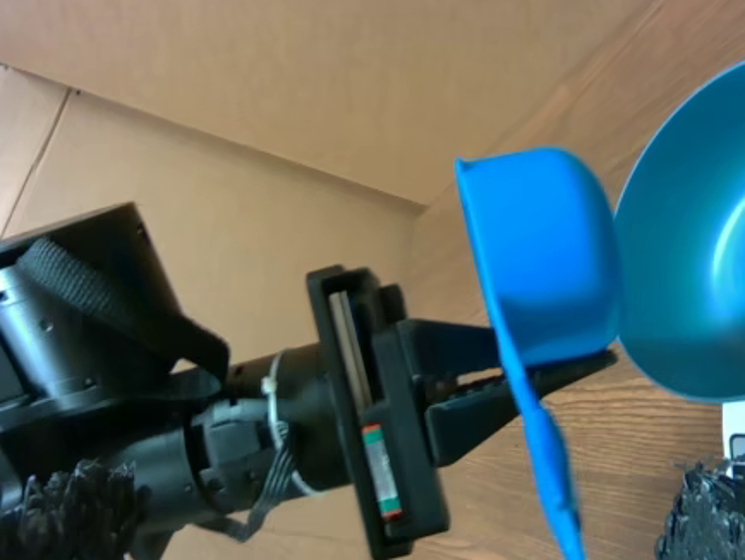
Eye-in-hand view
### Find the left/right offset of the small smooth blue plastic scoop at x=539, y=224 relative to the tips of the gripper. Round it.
Right by 4 cm.

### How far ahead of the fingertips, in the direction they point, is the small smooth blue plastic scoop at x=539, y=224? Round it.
11 cm.

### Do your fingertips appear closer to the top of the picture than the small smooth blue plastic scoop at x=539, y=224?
No.

